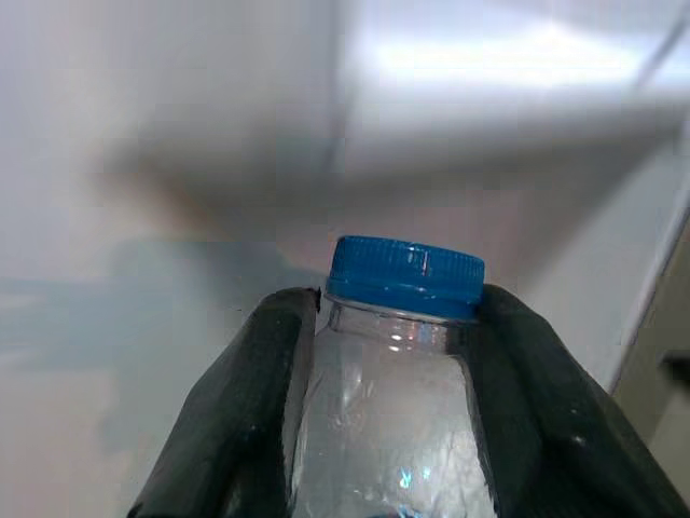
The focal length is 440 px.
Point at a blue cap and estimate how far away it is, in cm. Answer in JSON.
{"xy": [415, 277], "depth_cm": 8.3}
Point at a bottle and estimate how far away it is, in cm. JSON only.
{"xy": [389, 447], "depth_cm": 8.5}
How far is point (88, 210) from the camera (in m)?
0.13
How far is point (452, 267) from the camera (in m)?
0.08
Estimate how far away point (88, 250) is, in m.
0.13
